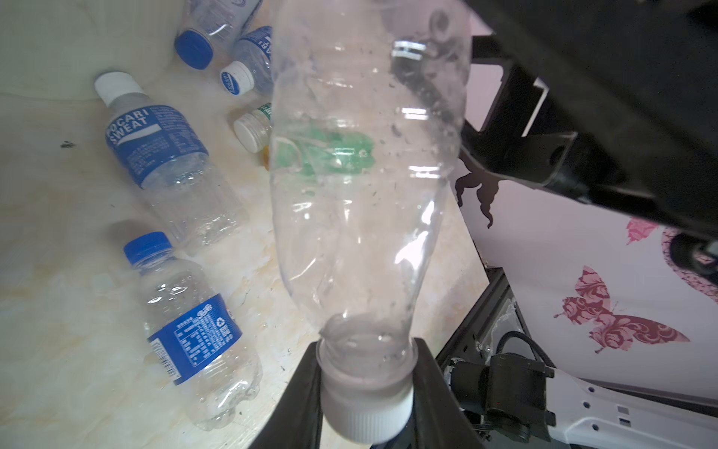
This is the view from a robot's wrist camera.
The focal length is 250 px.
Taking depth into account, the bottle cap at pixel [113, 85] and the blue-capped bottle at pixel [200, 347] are 21.8 cm apart.
